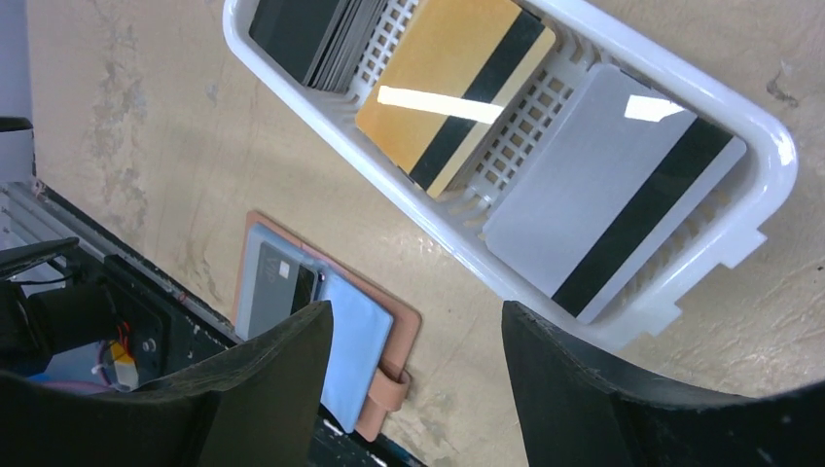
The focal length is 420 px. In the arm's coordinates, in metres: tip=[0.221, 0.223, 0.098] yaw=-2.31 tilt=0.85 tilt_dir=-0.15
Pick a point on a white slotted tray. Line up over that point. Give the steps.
White slotted tray: at (717, 237)
Spot straight below the gripper: (505, 270)
Gap right in the picture ≈ 0.088 m
Gap up in the picture ≈ 0.029 m
Picture right, in the arm's axes = (cos(yaw), sin(yaw)) = (cos(-2.31), sin(-2.31)) = (-0.674, -0.739)
Picture up, in the arm's axes = (-sin(yaw), cos(yaw)) = (0.739, -0.674)
Move = gap right * picture right + gap up * picture up = 0.088 * (-0.674, -0.739) + 0.029 * (0.739, -0.674) = (-0.038, -0.085) m
Target = tip + move = (0.221, 0.223) + (-0.038, -0.085) = (0.183, 0.138) m
Length of the move = sqrt((-0.038)^2 + (-0.085)^2) = 0.093 m
Lined up to begin with (within 0.02 m)? 0.093 >= 0.02, so no
